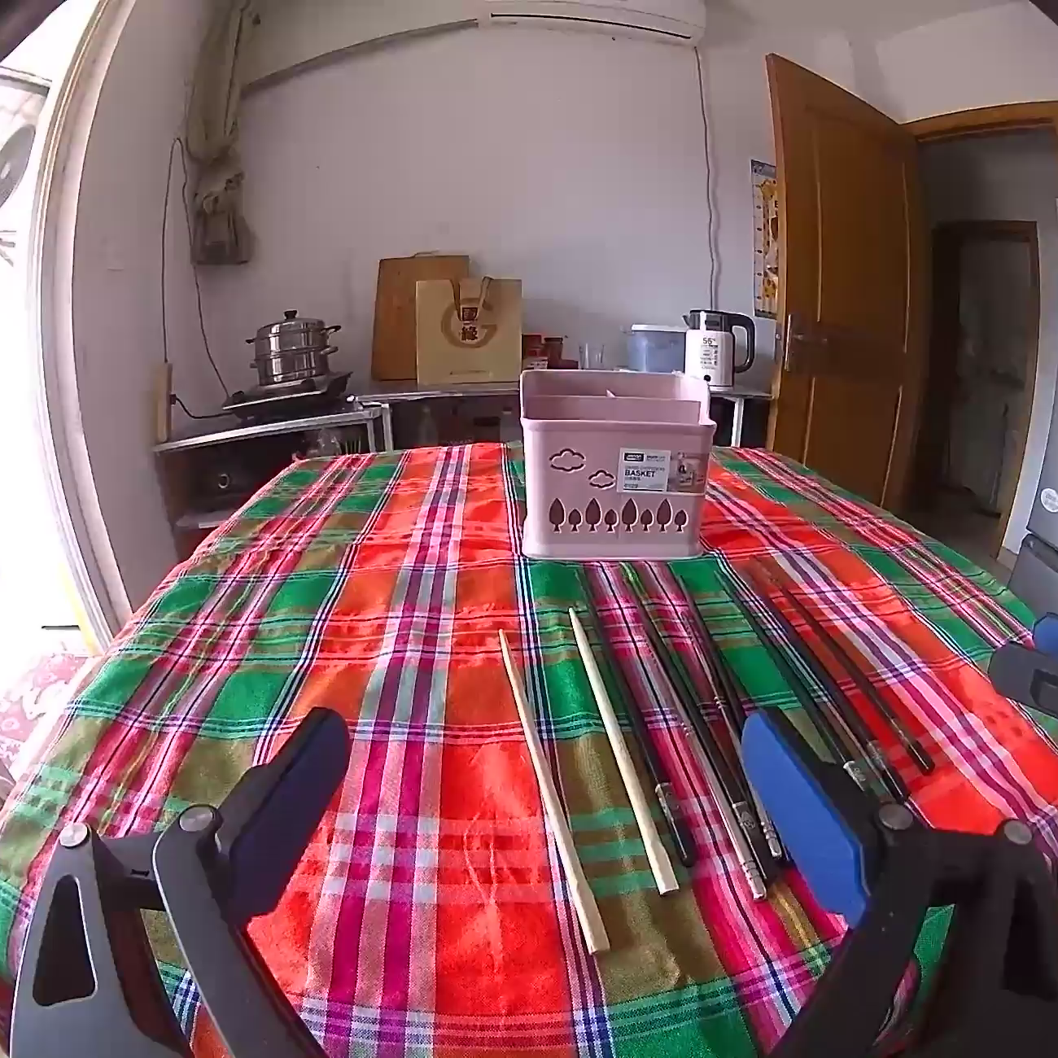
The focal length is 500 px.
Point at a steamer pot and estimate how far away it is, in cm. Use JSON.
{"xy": [294, 347], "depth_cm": 121.6}
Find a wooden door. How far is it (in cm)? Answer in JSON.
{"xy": [839, 277], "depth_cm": 120.3}
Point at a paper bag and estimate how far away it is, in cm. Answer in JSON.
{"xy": [469, 330], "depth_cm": 132.3}
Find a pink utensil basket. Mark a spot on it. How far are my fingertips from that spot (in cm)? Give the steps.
Where the fingertips would meet: pixel (546, 700), depth ≈ 13.1 cm
Pink utensil basket: pixel (615, 465), depth ≈ 36.2 cm
Ahead = object depth − fingertip depth = 36.2 − 13.1 = 23.1 cm
Right of the fingertips ≈ 5.1 cm
Down from the fingertips ≈ -11.2 cm
Distance = √(ahead² + right² + down²) = √(23.1² + 5.1² + (-11.2)²) = 26.2 cm
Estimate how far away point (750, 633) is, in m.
0.300
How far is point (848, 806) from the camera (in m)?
0.065
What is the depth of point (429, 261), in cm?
140.8
